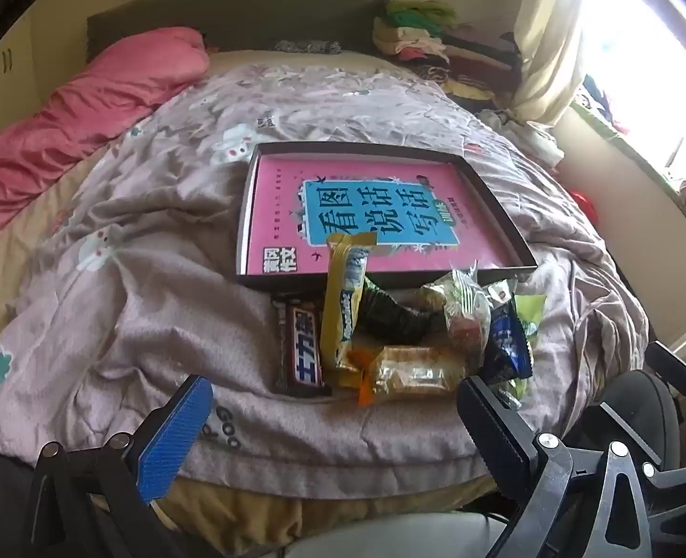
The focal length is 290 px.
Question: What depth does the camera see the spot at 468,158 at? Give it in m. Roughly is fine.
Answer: 0.47 m, roughly.

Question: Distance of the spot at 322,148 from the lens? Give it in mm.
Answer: Approximately 369 mm.

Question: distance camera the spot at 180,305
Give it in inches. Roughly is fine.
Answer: Around 8 in.

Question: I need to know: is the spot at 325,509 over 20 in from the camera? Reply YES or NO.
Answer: NO

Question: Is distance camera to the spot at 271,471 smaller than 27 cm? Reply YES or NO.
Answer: YES

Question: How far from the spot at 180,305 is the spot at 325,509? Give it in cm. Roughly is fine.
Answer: Straight line: 20 cm.

